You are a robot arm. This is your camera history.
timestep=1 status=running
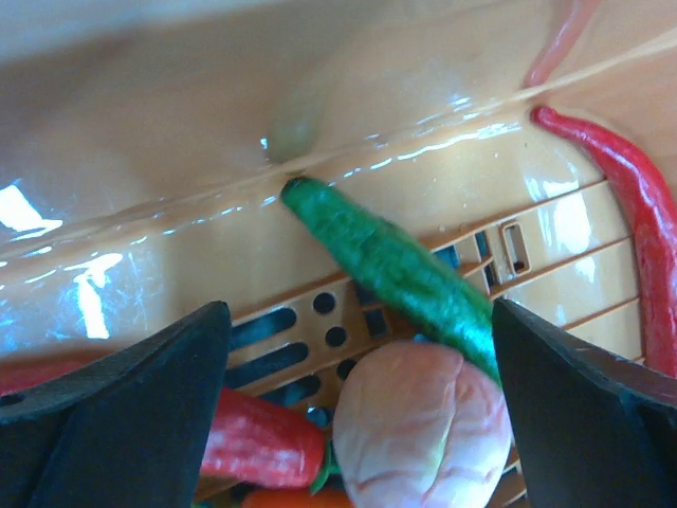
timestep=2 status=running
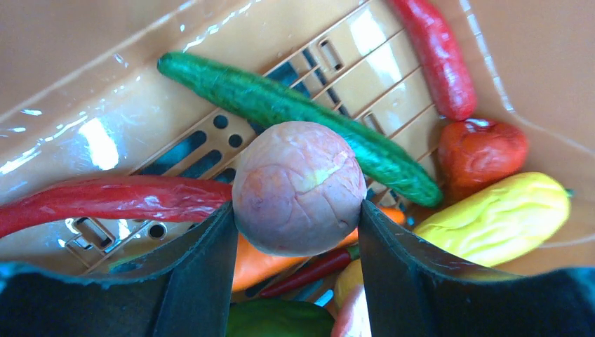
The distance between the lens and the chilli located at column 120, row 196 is 6.3 inches.
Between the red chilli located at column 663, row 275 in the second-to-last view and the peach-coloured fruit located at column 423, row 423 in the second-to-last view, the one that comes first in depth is the peach-coloured fruit.
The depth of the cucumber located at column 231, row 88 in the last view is 6.8 inches.
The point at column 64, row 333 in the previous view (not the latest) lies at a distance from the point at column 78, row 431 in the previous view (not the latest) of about 4.6 inches.
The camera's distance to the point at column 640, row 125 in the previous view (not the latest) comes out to 7.8 inches.
